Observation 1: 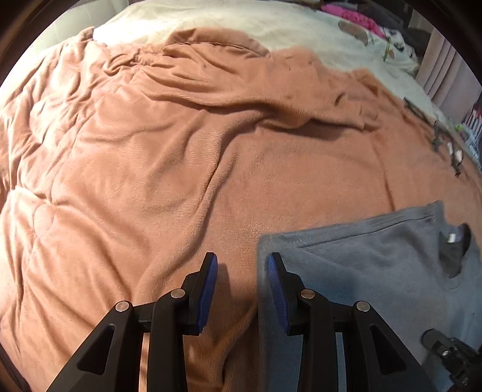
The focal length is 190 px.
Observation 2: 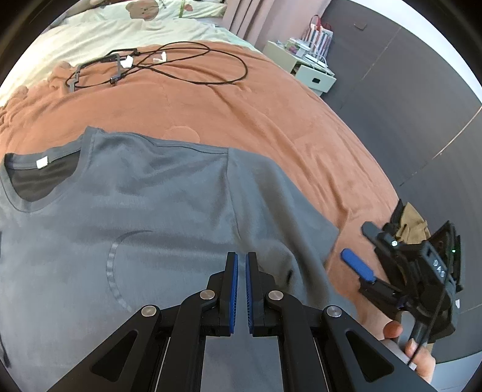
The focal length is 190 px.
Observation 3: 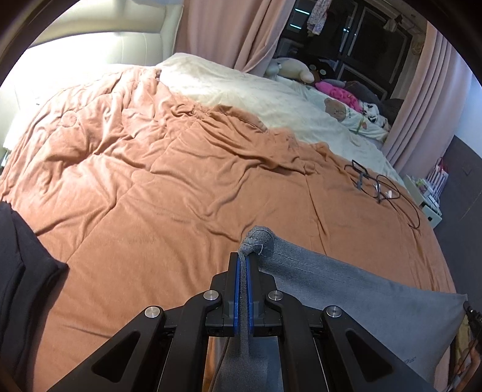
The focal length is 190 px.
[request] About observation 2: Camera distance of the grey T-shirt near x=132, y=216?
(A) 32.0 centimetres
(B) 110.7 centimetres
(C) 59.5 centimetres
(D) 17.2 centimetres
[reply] (D)
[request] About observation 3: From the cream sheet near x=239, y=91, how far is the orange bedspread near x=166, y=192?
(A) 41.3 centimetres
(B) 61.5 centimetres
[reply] (B)
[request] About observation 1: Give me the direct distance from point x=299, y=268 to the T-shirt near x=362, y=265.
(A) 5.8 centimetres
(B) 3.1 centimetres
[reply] (A)
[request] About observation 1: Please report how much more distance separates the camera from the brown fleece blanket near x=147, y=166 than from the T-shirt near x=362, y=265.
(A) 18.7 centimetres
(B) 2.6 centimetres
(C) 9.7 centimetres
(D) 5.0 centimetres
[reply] (B)
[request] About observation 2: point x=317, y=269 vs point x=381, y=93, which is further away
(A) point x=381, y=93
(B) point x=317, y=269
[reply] (A)
